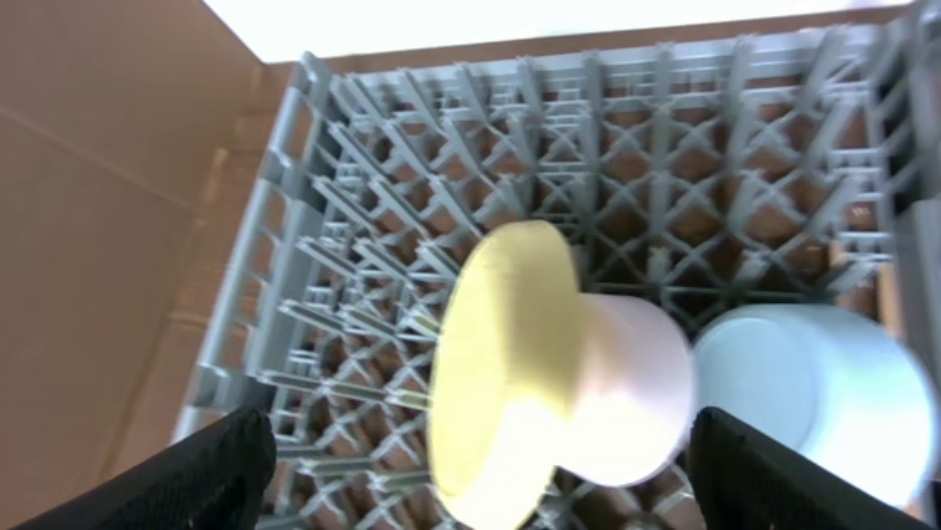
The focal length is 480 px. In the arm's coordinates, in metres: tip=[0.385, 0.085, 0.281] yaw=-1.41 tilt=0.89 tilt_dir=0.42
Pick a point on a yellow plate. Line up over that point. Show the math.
Yellow plate: pixel (505, 373)
Spot straight below the gripper: (556, 450)
Error right in the image ~ -0.023 m
Error up in the image ~ 0.034 m
Image right, in the arm's axes = (cos(yaw), sin(yaw)) = (cos(-1.41), sin(-1.41)) = (0.160, -0.987)
Image up, in the arm's axes = (-sin(yaw), cos(yaw)) = (0.987, 0.160)
Move = error right * image right + error up * image up = -0.023 * (0.160, -0.987) + 0.034 * (0.987, 0.160) = (0.030, 0.028) m
Target = tip + move = (0.385, 0.085) + (0.030, 0.028) = (0.415, 0.113) m
Distance to move = sqrt(0.030**2 + 0.028**2) = 0.041 m
Lined up to begin with (within 0.02 m)? 0.041 >= 0.02, so no
